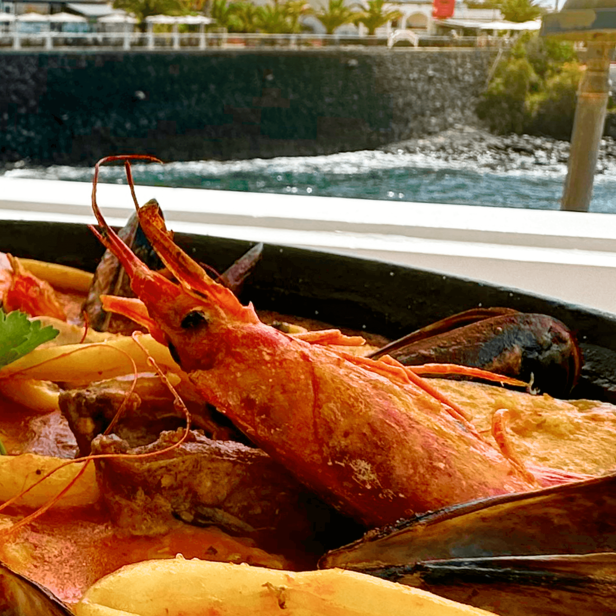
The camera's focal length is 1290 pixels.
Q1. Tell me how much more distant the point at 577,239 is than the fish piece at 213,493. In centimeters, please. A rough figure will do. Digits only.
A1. 8

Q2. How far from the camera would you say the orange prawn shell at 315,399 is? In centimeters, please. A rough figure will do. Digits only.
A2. 29

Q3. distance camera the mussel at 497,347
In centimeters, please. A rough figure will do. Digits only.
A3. 31

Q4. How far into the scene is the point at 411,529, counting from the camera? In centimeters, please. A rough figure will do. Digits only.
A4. 29

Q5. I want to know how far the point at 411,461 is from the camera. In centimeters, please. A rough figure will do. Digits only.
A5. 29

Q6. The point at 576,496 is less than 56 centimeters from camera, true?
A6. Yes.

